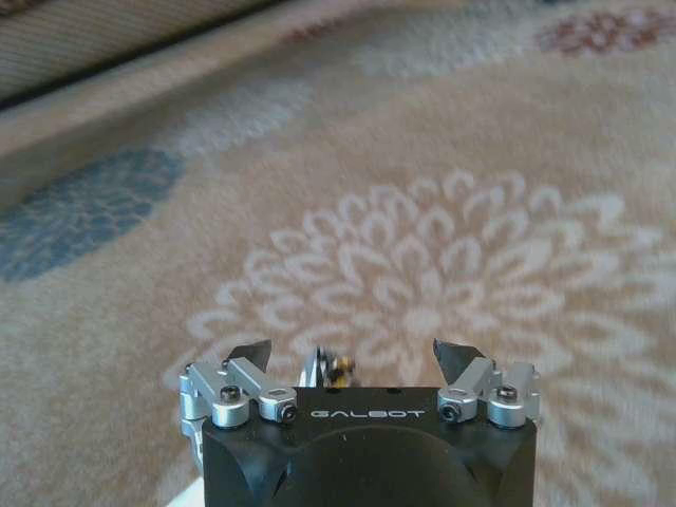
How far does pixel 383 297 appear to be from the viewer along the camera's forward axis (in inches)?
14.52

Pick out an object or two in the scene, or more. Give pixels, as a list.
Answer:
- small scrap (330, 368)

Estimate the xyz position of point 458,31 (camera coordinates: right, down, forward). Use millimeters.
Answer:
(269, -483, 879)

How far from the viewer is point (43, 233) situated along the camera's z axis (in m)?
0.640

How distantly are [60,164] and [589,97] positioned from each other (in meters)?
0.980

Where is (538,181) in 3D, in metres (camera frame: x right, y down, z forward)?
(0.218, -0.080, 0.438)

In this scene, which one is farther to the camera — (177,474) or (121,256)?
(121,256)

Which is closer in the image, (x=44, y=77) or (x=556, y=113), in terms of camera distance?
(x=556, y=113)

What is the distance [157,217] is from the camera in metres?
0.586

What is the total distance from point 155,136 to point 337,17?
2.452 feet

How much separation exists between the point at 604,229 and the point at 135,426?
43.3 cm

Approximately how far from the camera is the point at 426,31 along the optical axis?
938mm

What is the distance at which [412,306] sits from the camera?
0.353 meters

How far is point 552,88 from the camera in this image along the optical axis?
58.5 centimetres

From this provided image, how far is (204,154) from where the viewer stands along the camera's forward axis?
0.716 metres

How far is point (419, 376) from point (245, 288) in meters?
0.203

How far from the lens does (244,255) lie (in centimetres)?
46.7

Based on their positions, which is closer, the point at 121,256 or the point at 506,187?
the point at 506,187
